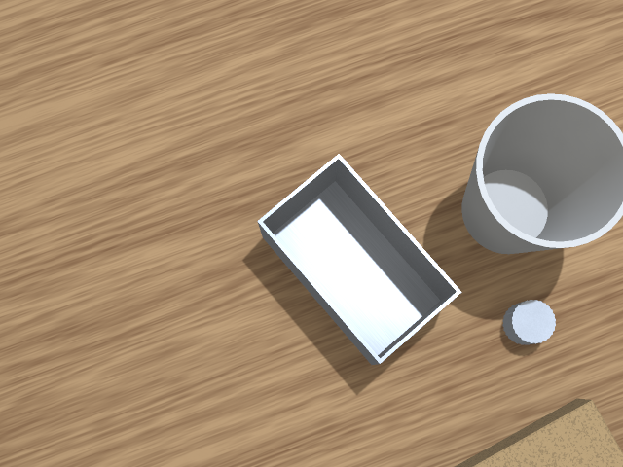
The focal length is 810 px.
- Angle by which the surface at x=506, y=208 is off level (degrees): 0
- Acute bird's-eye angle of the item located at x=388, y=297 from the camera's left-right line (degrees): 49
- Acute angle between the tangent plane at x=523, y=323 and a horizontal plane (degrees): 0
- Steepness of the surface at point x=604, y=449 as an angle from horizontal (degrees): 0
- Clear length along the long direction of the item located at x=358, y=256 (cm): 9
